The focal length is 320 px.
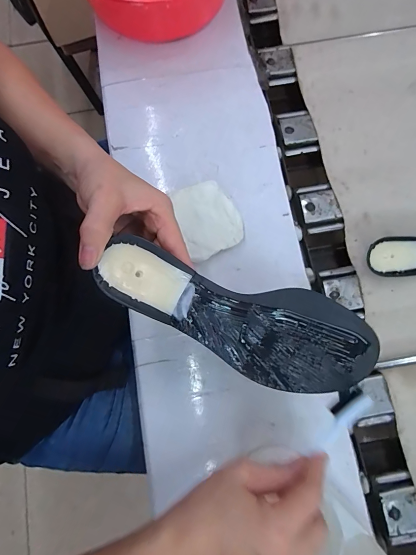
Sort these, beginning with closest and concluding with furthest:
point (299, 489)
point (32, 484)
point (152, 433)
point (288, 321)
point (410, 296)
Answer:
point (299, 489), point (288, 321), point (152, 433), point (410, 296), point (32, 484)

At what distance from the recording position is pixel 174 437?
0.40 meters

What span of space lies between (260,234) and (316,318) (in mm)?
151

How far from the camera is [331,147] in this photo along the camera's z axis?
48.4 cm

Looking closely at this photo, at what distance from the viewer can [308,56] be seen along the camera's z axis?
0.50 m

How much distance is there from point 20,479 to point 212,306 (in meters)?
1.34

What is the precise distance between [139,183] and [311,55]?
432mm

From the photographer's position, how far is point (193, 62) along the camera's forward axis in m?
0.48

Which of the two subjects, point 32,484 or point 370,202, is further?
point 32,484

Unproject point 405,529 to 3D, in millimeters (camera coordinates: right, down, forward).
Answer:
(238, 294, 416)

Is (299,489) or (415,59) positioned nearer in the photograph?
(299,489)

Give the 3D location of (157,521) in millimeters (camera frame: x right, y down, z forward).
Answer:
(-37, 179, 269)

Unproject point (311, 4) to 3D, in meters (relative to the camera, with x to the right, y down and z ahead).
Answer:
(0.186, -0.493, 0.520)

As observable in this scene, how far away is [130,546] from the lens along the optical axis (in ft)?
0.85

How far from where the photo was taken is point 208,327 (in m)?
0.30

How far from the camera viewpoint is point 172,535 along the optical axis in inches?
10.14

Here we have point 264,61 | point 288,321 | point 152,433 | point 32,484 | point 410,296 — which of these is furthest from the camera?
point 32,484

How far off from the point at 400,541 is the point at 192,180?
515 millimetres

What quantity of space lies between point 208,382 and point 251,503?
155 millimetres

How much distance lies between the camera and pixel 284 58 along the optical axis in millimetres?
501

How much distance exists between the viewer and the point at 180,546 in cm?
25.4

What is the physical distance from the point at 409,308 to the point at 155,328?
347 millimetres
